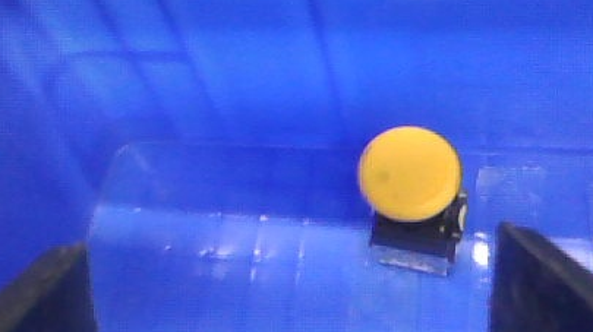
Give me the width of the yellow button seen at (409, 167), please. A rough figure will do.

~4 centimeters

